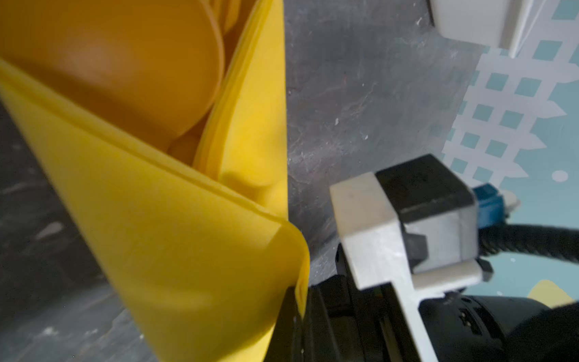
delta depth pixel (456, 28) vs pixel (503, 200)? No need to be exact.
9 cm
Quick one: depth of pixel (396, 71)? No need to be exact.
18 cm
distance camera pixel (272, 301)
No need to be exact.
9 cm
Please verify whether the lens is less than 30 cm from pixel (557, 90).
No
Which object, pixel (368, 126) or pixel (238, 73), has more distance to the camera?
Pixel (368, 126)
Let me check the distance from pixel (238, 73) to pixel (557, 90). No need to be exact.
61 cm
